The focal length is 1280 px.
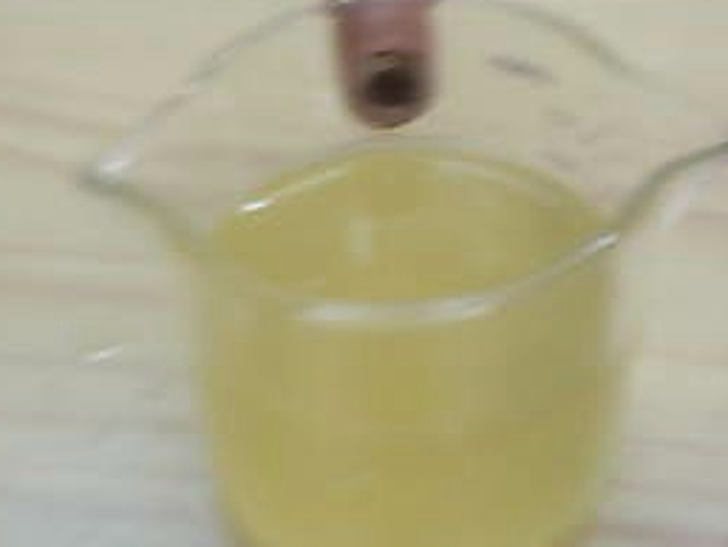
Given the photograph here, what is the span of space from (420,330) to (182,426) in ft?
0.191

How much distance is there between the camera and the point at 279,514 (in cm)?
16.9

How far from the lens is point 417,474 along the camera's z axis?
155mm

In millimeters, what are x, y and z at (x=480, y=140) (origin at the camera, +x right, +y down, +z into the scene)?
(19, -22, 214)

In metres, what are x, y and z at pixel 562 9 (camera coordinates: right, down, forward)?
(0.040, -0.054, 0.262)

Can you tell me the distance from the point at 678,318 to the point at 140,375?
0.084 m

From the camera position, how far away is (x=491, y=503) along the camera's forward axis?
0.526 feet

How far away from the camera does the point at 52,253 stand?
218 millimetres

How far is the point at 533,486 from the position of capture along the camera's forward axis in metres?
0.164

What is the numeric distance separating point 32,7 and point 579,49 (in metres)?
0.116

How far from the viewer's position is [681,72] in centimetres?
24.5

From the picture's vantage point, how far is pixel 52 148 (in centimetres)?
23.9

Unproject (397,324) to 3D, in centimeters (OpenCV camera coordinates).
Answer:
(0.4, 0.6, 14.4)

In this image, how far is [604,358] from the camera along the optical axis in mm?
188

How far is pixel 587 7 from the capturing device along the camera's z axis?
262 millimetres
